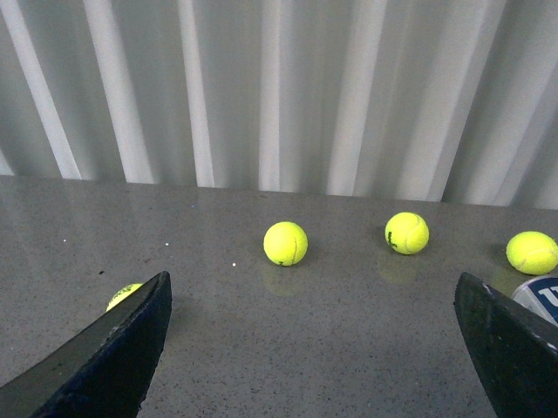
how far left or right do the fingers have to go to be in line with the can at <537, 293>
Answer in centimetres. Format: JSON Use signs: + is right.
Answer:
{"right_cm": 23.8}
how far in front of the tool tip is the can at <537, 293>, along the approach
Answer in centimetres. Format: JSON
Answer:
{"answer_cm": 16.9}
